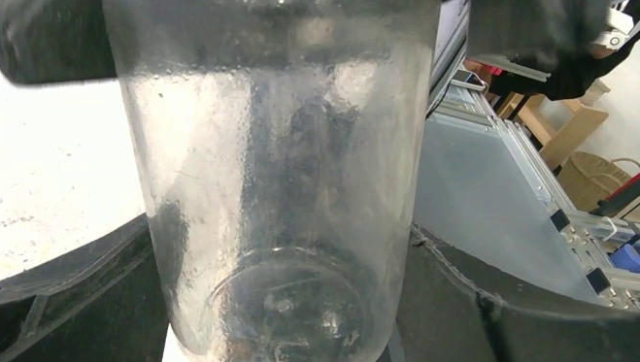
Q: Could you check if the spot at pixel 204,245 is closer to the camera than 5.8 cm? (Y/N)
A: N
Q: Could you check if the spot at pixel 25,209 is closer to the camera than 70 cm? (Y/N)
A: Y
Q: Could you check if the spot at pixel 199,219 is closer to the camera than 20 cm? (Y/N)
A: Y
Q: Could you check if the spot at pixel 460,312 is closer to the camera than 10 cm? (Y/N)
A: Y
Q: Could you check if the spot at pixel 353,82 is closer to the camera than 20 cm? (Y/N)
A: Y
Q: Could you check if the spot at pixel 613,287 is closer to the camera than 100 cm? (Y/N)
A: Y
